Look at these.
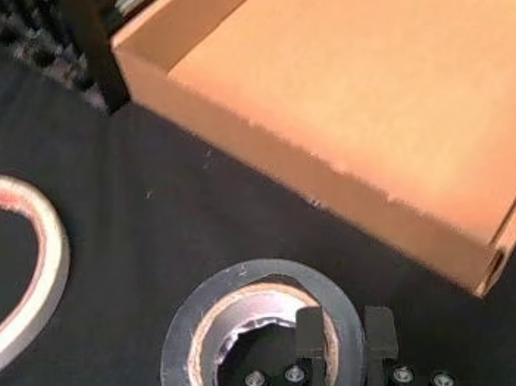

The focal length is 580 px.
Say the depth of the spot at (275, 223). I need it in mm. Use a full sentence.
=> Looking through the camera, the spot at (275, 223) is about 258 mm away.
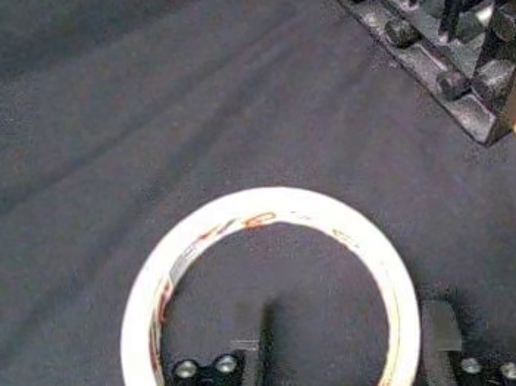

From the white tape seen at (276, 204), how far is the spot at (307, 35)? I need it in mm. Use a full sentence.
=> The spot at (307, 35) lies at a distance from the white tape seen at (276, 204) of about 85 mm.
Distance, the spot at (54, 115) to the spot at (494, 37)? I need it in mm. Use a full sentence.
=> Measured point to point, the spot at (54, 115) and the spot at (494, 37) are 175 mm apart.
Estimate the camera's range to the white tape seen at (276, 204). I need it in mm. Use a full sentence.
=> From the viewpoint of this photo, the white tape seen at (276, 204) is 202 mm away.
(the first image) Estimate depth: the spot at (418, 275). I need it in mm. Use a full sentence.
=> The distance between the camera and the spot at (418, 275) comes out to 237 mm.
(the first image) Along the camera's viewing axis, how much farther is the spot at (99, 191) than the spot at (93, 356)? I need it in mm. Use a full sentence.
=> The spot at (99, 191) is farther from the camera than the spot at (93, 356) by 43 mm.
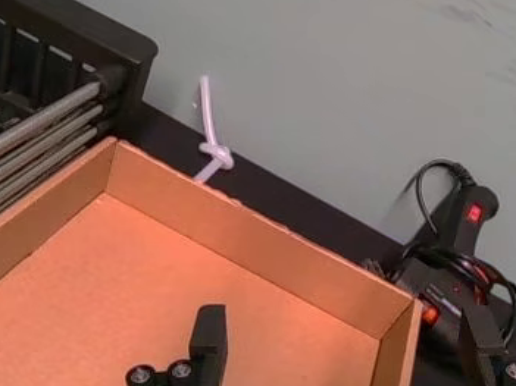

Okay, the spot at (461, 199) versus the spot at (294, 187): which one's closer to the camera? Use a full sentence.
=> Looking at the spot at (461, 199) and the spot at (294, 187), the camera sits closer to the spot at (461, 199).
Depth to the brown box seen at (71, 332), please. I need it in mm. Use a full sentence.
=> The scene depth at the brown box seen at (71, 332) is 285 mm.
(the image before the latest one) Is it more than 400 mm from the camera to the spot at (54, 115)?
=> No.
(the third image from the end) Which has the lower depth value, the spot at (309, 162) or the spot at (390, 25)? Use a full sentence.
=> Checking the spot at (309, 162) against the spot at (390, 25), the one with less depth is the spot at (309, 162).
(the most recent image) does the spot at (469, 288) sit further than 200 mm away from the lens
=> Yes.
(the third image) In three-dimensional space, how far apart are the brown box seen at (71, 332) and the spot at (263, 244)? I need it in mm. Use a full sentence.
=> The actual distance between the brown box seen at (71, 332) and the spot at (263, 244) is close to 110 mm.
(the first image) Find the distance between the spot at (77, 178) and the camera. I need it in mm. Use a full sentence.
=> From the lens, the spot at (77, 178) is about 284 mm away.
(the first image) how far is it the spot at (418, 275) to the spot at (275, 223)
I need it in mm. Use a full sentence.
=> distance from the spot at (418, 275) to the spot at (275, 223) is roughly 65 mm
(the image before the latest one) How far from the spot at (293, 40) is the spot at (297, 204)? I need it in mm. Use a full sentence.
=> The estimated distance from the spot at (293, 40) to the spot at (297, 204) is 83 mm.
